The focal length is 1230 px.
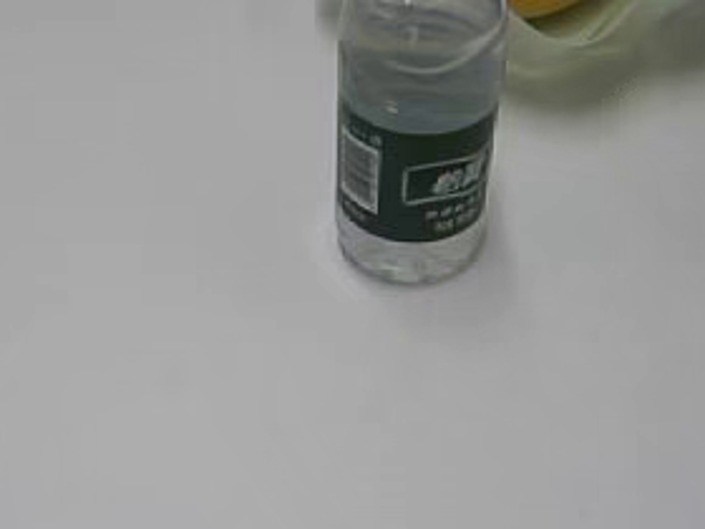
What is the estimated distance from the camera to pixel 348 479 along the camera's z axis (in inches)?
16.41

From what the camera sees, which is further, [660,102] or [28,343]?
[660,102]

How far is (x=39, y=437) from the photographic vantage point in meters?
0.429

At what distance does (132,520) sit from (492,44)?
199 millimetres

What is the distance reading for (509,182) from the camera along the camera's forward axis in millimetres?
528

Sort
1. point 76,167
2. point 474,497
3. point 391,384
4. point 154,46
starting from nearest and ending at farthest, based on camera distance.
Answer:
1. point 474,497
2. point 391,384
3. point 76,167
4. point 154,46

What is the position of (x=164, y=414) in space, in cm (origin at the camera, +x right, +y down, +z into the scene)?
(-6.7, 5.3, 43.7)

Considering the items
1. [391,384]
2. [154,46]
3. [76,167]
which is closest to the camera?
[391,384]

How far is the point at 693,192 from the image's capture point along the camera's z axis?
0.524 m

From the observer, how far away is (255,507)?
409mm

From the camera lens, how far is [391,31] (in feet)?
1.354

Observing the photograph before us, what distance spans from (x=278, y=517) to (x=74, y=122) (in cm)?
22.9

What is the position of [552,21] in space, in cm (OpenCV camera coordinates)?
(9.6, -11.6, 60.0)

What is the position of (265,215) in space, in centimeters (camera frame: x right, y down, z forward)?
(-3.6, -2.0, 51.2)

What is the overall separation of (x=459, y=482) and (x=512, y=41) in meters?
0.219

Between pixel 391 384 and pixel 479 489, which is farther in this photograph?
pixel 391 384

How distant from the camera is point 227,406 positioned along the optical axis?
1.440 ft

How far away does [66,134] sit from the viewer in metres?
0.547

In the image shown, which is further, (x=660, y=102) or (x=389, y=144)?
(x=660, y=102)

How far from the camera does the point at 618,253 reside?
0.498m

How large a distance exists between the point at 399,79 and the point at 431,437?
12.4 centimetres

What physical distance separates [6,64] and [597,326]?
300 mm

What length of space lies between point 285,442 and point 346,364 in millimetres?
42
